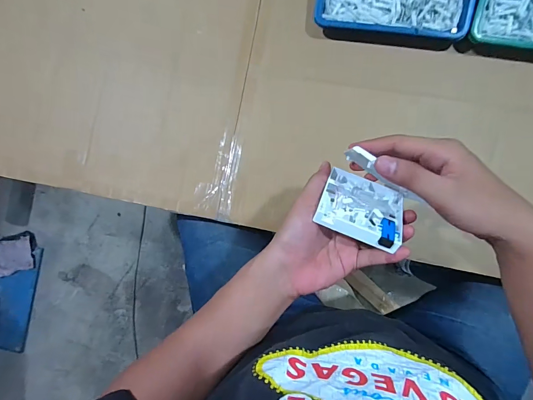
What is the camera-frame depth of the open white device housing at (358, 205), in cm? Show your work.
Opposite edges: (321, 194), (402, 226)
True size parallel to the image plane ~ 9.3 cm
Apparent size = sqrt((402 - 321)**2 + (226 - 194)**2) = 87 px
Focal length ~ 330 px
Depth = focal length * true size / apparent size = 330 * 9.3 / 87 = 35.3 cm
